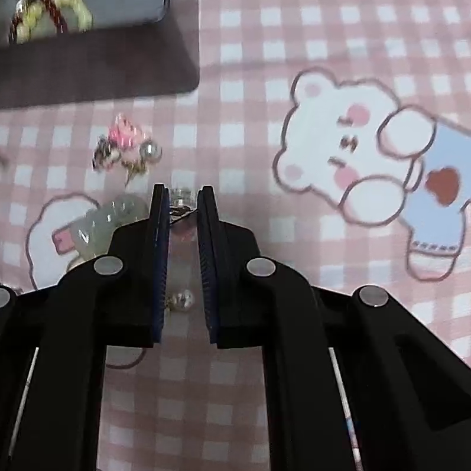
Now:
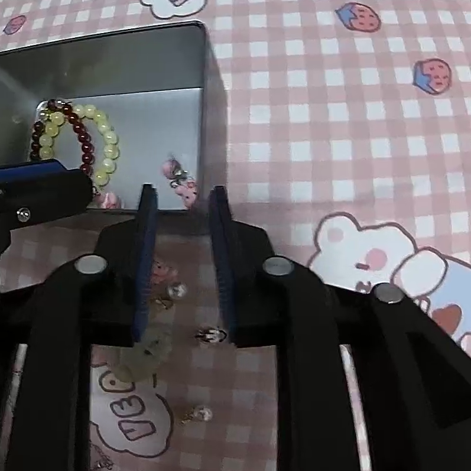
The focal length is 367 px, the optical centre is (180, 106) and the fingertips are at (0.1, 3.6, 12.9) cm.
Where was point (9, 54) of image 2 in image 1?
out of view
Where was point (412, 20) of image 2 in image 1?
out of view
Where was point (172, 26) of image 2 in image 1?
out of view
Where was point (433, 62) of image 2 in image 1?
out of view
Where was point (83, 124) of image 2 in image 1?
[59, 12]
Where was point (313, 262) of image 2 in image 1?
[291, 119]
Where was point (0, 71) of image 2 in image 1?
out of view
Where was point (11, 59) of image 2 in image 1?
out of view
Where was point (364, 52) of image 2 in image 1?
out of view
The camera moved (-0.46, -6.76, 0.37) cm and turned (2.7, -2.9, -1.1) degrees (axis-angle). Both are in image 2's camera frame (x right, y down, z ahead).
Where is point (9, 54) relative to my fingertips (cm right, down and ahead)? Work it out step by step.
Match in image 1: out of view, so can't triangulate
Depth by eye ≈ 20.6 cm
Right of the camera ≈ -10.5 cm
Down from the camera ≈ -3.2 cm
Offset = (right, down, depth) - fingertips = (-10.5, -3.2, 20.6) - (0.1, 3.6, 12.9) = (-10.6, -6.8, 7.7) cm
If I closed now, would that point be between the fingertips? no
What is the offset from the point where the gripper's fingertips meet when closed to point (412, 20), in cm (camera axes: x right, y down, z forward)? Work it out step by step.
Match in image 1: out of view, so can't triangulate
Depth by eye ≈ 21.7 cm
Right of the camera ≈ 16.5 cm
Down from the camera ≈ -6.1 cm
Offset = (right, down, depth) - fingertips = (16.5, -6.1, 21.7) - (0.1, 3.6, 12.9) = (16.4, -9.7, 8.8) cm
If I closed now, would that point be between the fingertips? no
